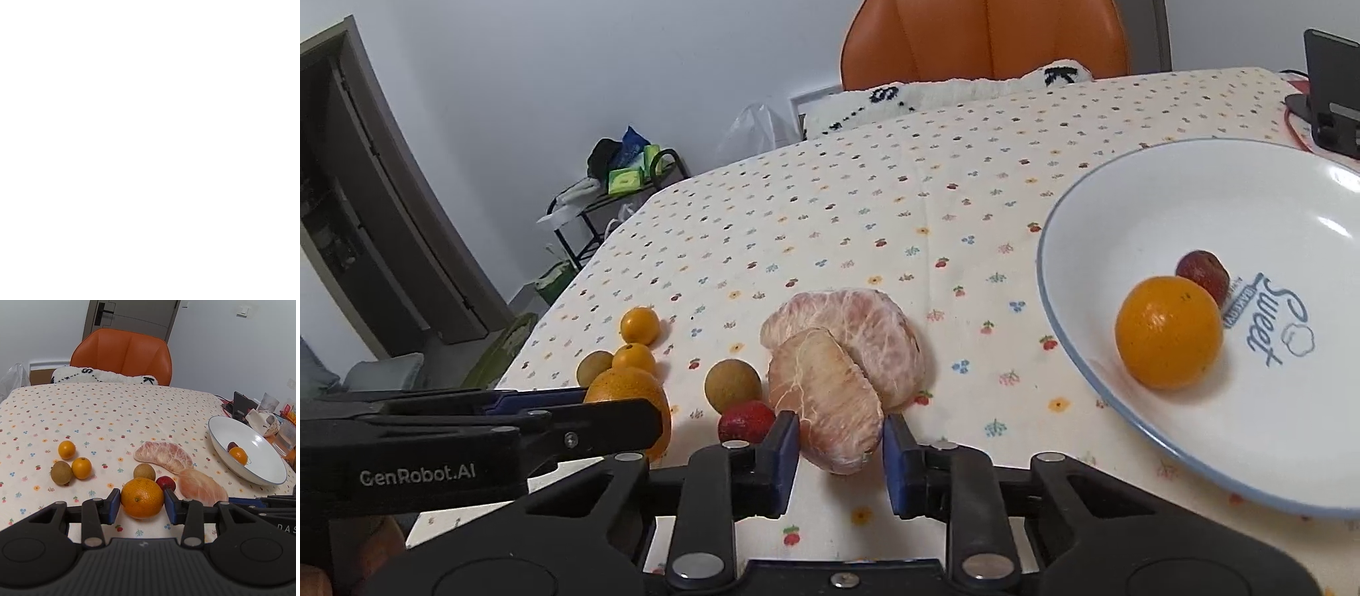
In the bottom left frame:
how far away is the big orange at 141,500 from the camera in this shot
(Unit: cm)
roughly 14.0 cm
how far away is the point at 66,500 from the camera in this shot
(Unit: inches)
roughly 6.5 in
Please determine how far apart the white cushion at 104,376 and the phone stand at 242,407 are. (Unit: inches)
roughly 22.4 in
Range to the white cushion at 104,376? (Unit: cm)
roughly 67.3 cm
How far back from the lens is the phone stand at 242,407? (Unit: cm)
roughly 51.3 cm
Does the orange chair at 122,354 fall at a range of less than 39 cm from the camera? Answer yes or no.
no
